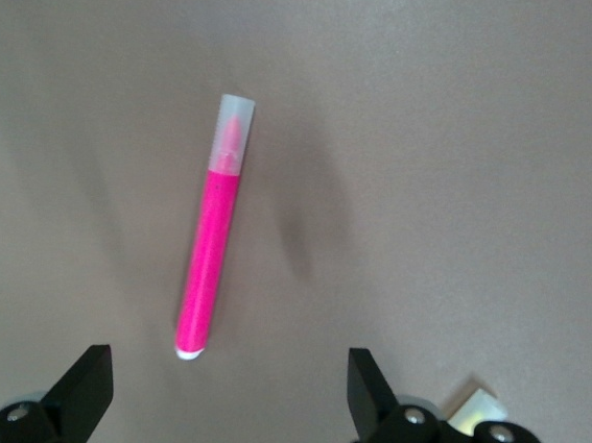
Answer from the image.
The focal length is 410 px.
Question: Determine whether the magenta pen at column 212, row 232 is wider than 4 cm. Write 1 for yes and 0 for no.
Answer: 0

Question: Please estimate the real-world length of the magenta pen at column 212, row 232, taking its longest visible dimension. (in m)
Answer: Approx. 0.131 m.

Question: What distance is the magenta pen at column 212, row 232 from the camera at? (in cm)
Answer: Approx. 19.4 cm.

